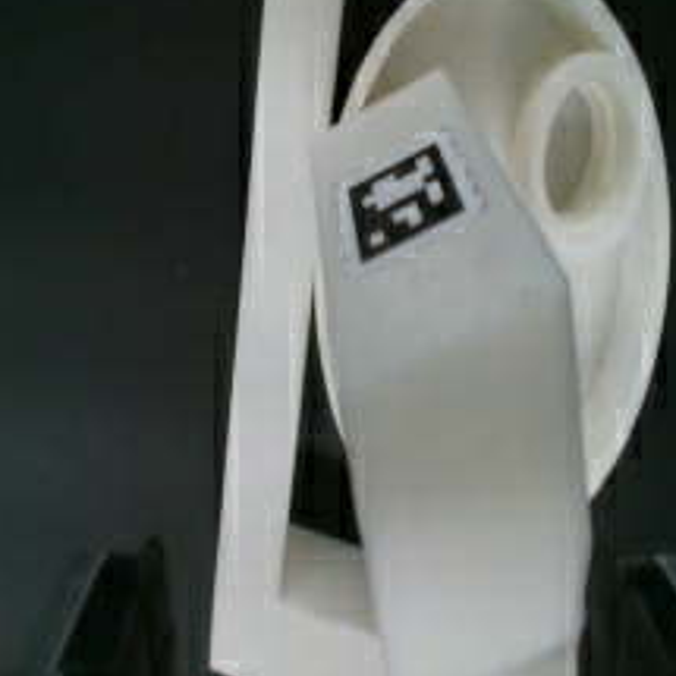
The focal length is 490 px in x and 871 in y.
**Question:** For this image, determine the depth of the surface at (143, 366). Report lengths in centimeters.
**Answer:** Approximately 17.9 cm.

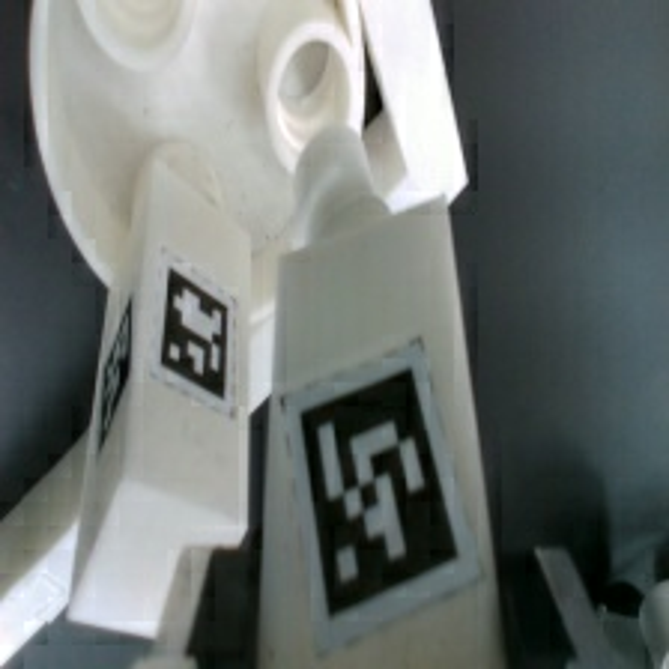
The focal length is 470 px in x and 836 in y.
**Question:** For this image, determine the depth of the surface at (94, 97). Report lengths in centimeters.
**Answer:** Approximately 15.8 cm.

